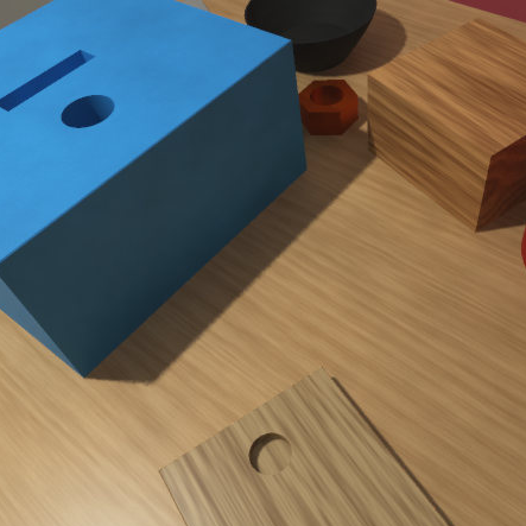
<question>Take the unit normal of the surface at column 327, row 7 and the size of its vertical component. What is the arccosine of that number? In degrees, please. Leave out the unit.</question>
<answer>57</answer>
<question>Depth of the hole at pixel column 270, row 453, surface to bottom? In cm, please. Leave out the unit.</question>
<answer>0.5</answer>
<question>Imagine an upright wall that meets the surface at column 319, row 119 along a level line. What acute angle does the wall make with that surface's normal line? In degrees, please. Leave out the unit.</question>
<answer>90</answer>
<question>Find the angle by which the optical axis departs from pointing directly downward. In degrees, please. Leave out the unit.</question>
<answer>41</answer>
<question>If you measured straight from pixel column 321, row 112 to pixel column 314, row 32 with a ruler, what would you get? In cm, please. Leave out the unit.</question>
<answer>10.7</answer>
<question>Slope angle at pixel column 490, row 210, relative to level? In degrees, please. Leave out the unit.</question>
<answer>90</answer>
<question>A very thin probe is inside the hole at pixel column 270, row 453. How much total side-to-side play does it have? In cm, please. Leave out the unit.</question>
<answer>1.7</answer>
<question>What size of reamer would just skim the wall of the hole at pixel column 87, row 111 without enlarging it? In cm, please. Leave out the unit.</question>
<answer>2.3</answer>
